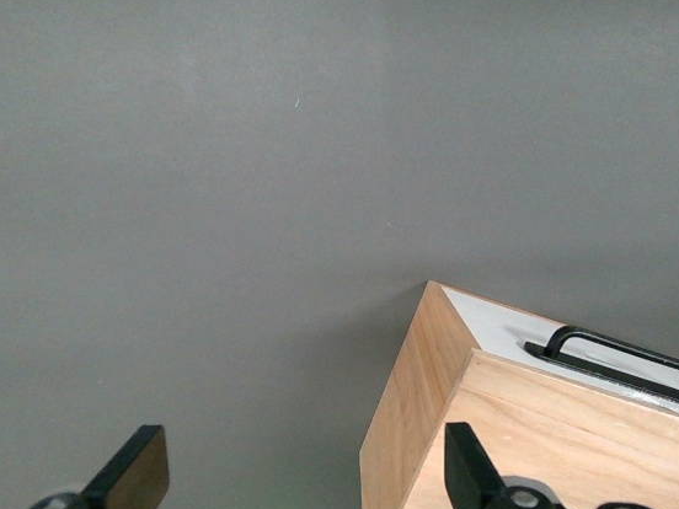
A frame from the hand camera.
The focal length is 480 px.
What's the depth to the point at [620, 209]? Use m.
0.557 meters
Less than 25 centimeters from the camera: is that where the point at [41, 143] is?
no
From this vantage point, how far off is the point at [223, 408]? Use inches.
24.5 inches
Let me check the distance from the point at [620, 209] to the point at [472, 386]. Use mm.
326 millimeters
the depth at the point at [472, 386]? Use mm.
377 millimeters
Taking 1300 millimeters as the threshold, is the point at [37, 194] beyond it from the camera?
no
